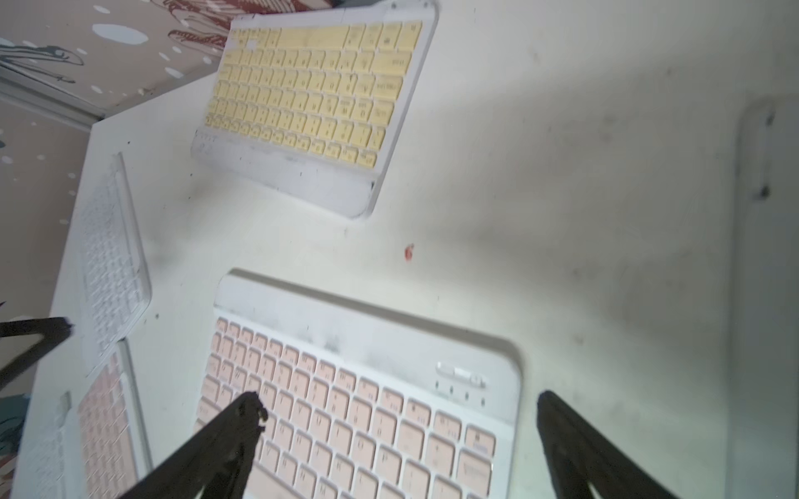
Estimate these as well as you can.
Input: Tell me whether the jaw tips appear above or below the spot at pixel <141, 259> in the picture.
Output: below
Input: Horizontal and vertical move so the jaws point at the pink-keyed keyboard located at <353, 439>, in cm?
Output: 2.8 cm to the left, 9.0 cm down
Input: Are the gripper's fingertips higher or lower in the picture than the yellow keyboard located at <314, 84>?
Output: lower
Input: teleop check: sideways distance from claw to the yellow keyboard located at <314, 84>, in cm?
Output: 7.2 cm to the left
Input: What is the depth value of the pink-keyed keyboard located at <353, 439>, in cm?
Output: ~17.4 cm
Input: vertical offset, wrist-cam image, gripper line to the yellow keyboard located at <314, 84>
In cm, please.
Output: 9.6 cm up
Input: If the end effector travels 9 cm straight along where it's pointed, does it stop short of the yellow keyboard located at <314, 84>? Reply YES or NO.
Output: YES
